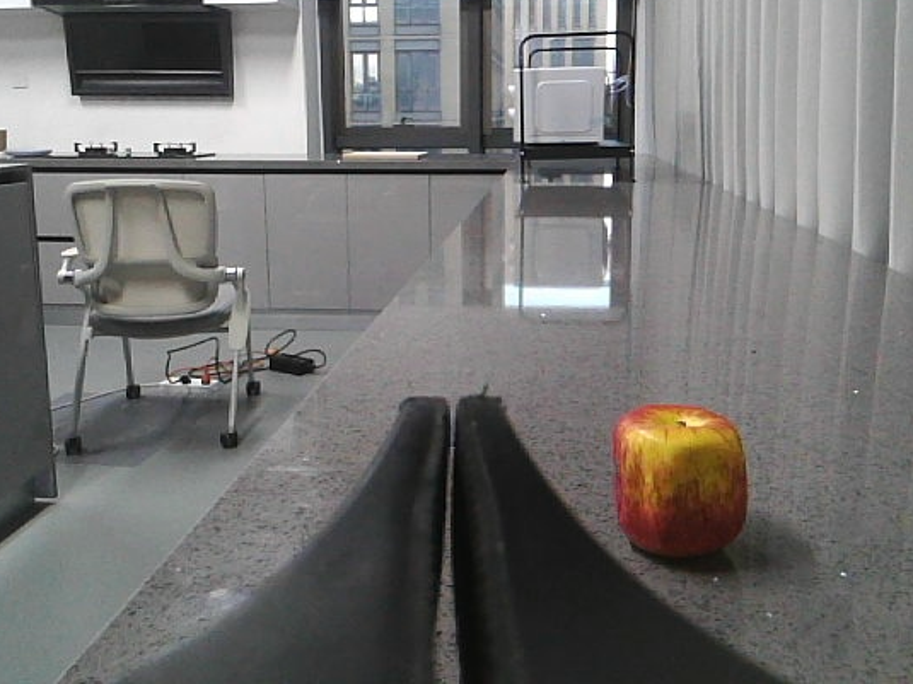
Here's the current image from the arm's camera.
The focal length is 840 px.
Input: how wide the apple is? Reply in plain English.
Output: I'd estimate 2.5 in.
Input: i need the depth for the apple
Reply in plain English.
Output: Roughly 15.5 in from the viewpoint.
